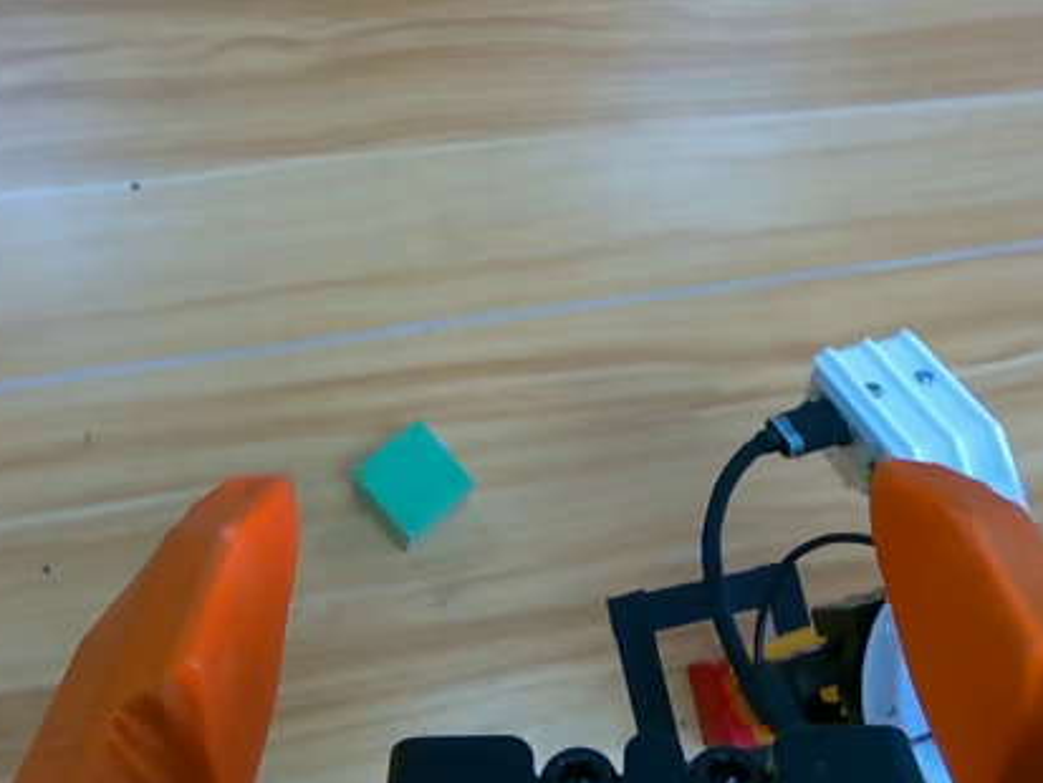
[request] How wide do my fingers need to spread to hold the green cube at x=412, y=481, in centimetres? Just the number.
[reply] 4.4
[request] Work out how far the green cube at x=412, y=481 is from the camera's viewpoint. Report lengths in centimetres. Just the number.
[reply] 45.2
